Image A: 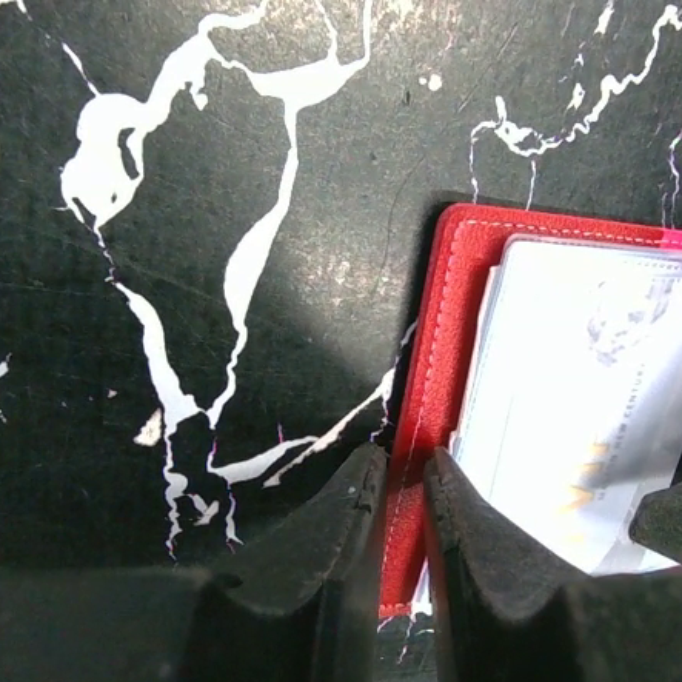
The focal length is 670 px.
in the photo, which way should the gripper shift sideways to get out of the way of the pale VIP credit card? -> Left.
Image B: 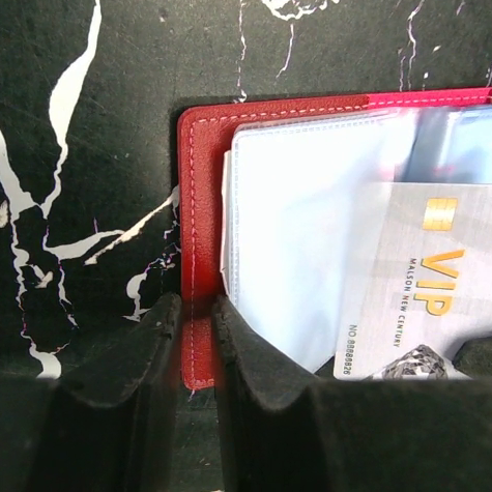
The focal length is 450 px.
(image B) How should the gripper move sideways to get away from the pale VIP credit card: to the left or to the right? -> Left.
